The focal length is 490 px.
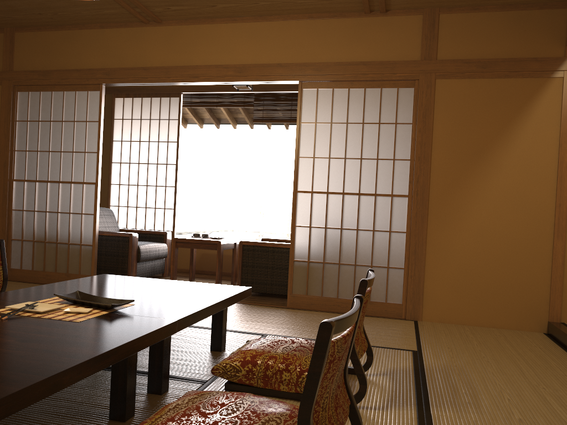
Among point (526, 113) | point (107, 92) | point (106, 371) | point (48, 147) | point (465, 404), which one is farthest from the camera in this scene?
point (48, 147)

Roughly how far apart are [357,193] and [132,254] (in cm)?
239

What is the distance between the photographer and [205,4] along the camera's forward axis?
4.05 meters

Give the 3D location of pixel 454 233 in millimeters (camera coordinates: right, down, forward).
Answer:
(1354, 86, 3879)

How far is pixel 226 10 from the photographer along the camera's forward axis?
13.6 feet

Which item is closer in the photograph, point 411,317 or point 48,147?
point 411,317

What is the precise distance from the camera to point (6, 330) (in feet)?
5.49

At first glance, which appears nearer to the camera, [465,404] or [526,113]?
[465,404]

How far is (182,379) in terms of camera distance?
91.0 inches

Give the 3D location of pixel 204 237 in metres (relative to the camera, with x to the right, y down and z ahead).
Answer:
(-0.86, 0.16, 5.31)

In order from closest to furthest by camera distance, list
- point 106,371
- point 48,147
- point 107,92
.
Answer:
point 106,371 < point 107,92 < point 48,147

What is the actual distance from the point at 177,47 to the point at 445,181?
2625mm

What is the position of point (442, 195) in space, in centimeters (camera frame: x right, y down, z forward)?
(126, -21, 390)

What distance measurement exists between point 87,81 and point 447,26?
3.26 metres

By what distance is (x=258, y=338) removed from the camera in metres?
2.56

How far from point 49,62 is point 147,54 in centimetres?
104

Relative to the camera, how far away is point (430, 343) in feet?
10.5

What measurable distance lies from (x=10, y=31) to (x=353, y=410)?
16.5 feet

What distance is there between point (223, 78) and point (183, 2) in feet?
2.24

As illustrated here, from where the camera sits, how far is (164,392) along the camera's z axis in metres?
2.11

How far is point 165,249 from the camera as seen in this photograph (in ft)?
18.4

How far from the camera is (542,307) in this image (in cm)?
373
